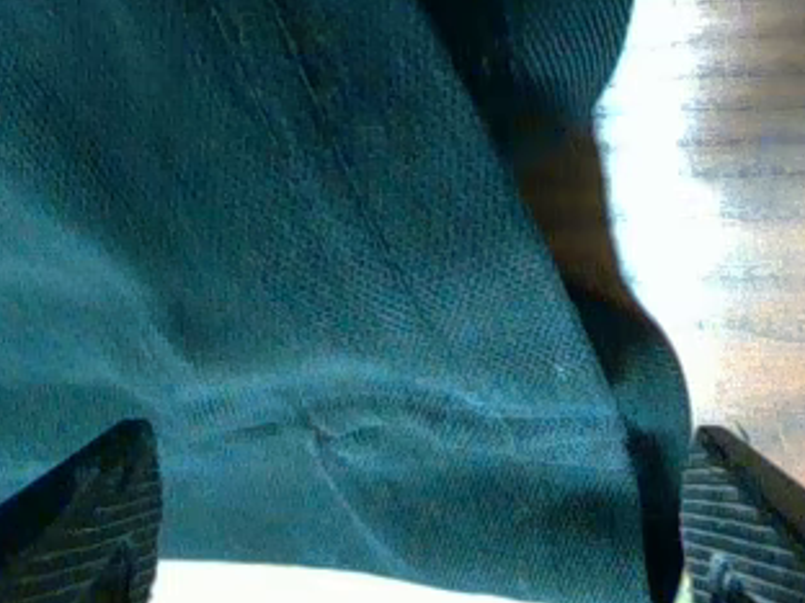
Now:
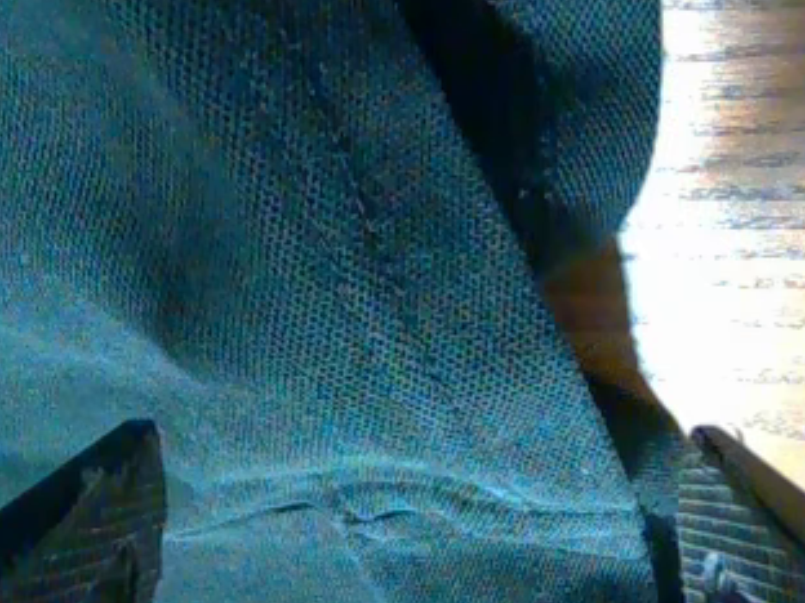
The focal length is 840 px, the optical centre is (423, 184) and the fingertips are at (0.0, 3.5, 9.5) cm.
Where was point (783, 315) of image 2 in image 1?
[771, 206]
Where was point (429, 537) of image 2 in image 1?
[404, 453]
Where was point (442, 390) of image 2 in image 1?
[400, 278]
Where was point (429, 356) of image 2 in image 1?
[383, 240]
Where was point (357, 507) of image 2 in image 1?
[328, 424]
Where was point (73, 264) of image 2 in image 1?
out of view
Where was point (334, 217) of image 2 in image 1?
[271, 83]
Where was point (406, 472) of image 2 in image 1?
[375, 384]
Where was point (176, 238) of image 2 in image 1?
[101, 115]
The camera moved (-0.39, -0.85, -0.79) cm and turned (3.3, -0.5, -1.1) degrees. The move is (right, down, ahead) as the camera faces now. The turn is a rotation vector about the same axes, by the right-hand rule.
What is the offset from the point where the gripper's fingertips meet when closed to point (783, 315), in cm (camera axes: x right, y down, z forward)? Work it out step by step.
Same point in image 1: (771, 206)
Lens distortion: small
Without the rotation = (771, 206) rotated by (-3.3, 0.5, 1.1) degrees = (780, 262)
Disparity in y = 262 − 315 = -53 px
Pixels from centre = 262 − 184 = 78 px
Depth = (focal length × move down − pixels from centre × move ahead) ÷ disparity = (840 × (-0.85) − 78 × (-0.79)) ÷ (-53) = (-714 − (-61.62)) ÷ (-53) = -652.38 ÷ (-53) = 12.3 cm
Right of the camera = (x − centre x) × depth ÷ focal length = (783 − 423) × 12.3 ÷ 840 = 5.3 cm
Down from the camera = (y − centre y) × depth ÷ focal length = (315 − 184) × 12.3 ÷ 840 = 1.9 cm
From the fingertips = (right, down, depth) − fingertips = (5.3, 1.9, 12.3) − (0.0, 3.5, 9.5) = (5.3, -1.6, 2.8) cm
If I closed now, would that point be between the fingertips? no
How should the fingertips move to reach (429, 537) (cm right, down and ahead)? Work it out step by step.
Same point in image 1: (404, 453)
Lens distortion: small
Without the rotation = (404, 453) rotated by (-3.3, 0.5, 1.1) degrees = (405, 507)
Disparity in y = 507 − 537 = -30 px
Pixels from centre = 507 − 184 = 323 px
Depth = (focal length × move down − pixels from centre × move ahead) ÷ disparity = (840 × (-0.85) − 323 × (-0.79)) ÷ (-30) = (-714 − (-255.17)) ÷ (-30) = -458.83 ÷ (-30) = 15.3 cm
Right of the camera = (x − centre x) × depth ÷ focal length = (429 − 423) × 15.3 ÷ 840 = 0.1 cm
Down from the camera = (y − centre y) × depth ÷ focal length = (537 − 184) × 15.3 ÷ 840 = 6.4 cm
From the fingertips = (right, down, depth) − fingertips = (0.1, 6.4, 15.3) − (0.0, 3.5, 9.5) = (0.1, 2.9, 5.8) cm
If I closed now, would that point be between the fingertips? no
